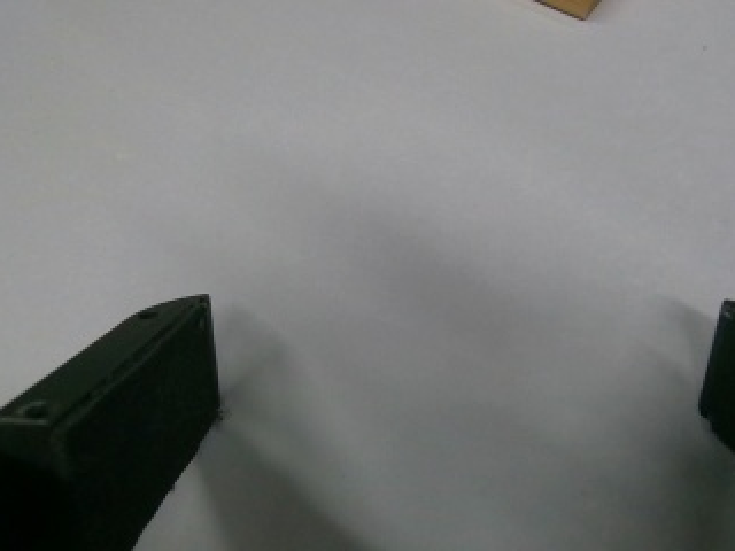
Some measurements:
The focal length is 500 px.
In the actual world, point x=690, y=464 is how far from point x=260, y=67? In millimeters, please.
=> Somewhere around 140 mm.
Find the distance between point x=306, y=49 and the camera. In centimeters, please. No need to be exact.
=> Around 15 cm.
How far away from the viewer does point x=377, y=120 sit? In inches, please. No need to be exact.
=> Somewhere near 5 in.
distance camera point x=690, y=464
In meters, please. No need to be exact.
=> I'd estimate 0.08 m.
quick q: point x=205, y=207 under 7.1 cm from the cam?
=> Nope.
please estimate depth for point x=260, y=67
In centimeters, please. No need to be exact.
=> Maybe 15 cm.
